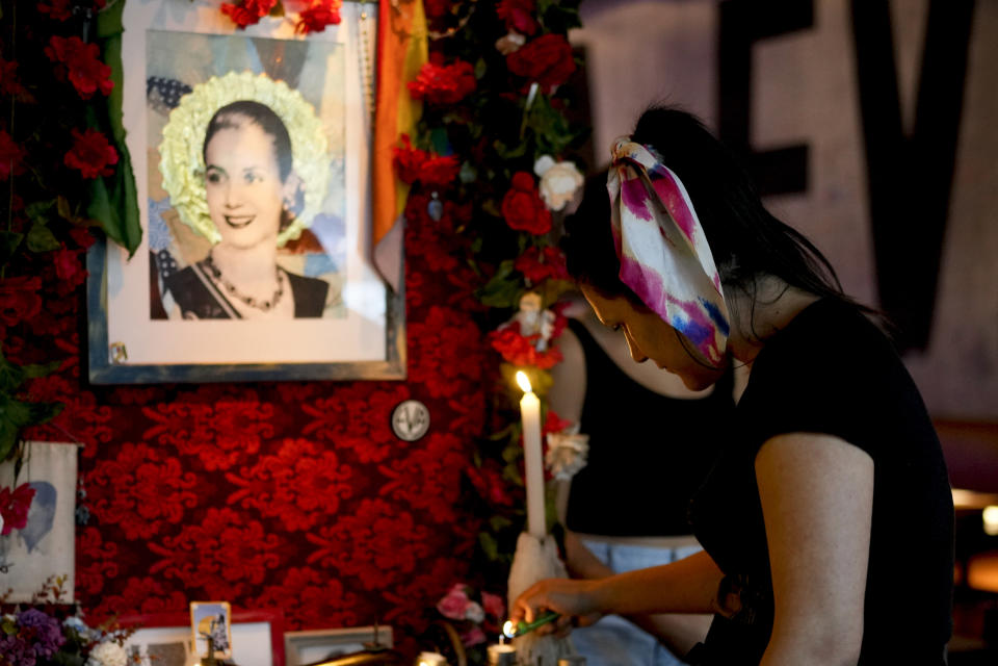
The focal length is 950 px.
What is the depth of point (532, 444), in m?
1.709
